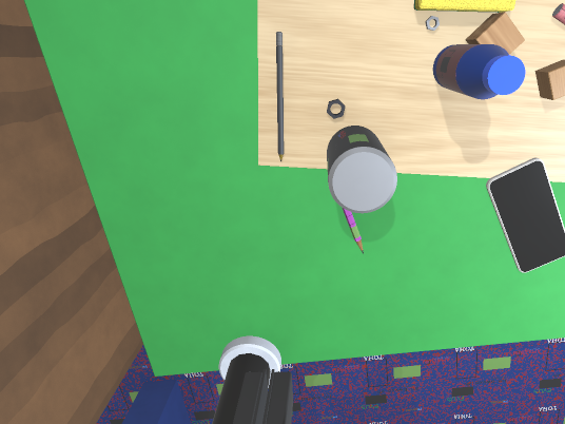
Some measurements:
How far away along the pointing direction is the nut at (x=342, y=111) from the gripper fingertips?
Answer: 419 millimeters
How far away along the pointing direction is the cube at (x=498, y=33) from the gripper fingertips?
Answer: 395 millimeters
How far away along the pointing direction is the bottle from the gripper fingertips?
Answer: 306 millimeters
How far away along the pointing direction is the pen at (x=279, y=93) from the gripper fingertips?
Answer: 421 millimeters
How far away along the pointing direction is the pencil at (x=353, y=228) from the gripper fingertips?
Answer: 423 millimeters
